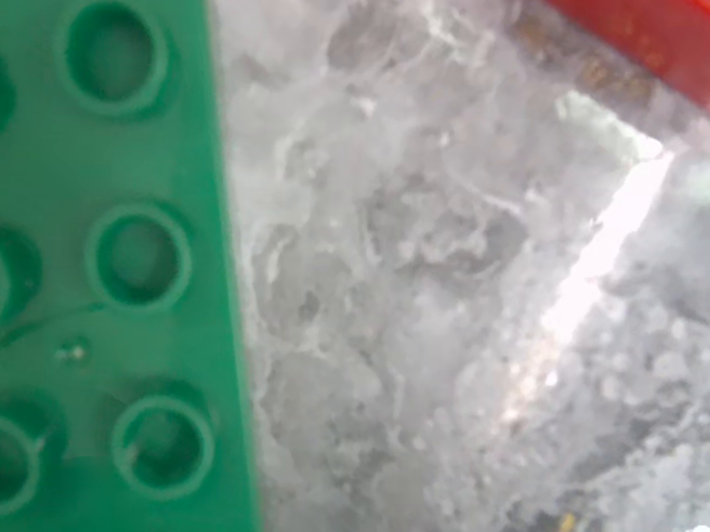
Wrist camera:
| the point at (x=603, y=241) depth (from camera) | 91 mm |
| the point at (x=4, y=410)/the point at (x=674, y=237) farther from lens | The point at (x=674, y=237) |
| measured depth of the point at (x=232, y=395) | 67 mm |
